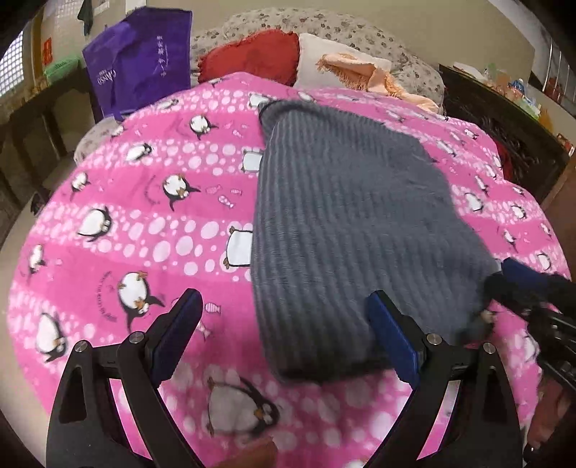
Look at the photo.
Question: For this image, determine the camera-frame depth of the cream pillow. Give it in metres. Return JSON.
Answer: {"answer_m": 0.627}

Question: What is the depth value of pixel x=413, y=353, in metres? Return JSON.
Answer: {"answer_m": 0.063}

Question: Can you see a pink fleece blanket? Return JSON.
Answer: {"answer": true}

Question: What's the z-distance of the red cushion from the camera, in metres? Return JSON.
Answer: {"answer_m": 0.636}

